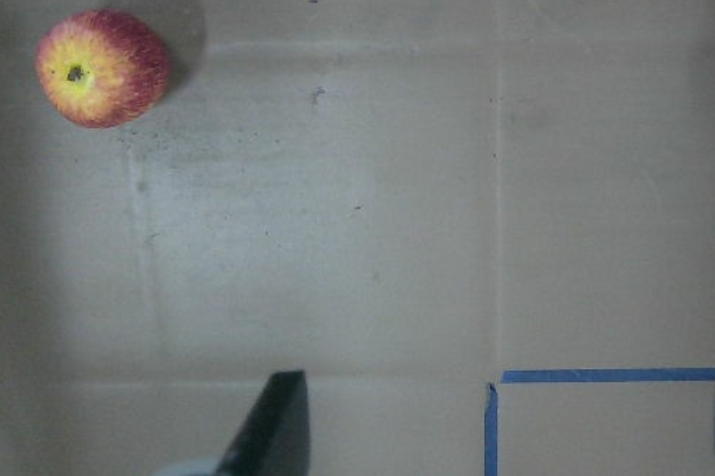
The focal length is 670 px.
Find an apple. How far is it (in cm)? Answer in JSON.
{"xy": [101, 59], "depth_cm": 38.2}
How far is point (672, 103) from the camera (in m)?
0.446
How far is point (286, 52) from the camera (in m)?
0.441
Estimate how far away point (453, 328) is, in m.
0.479
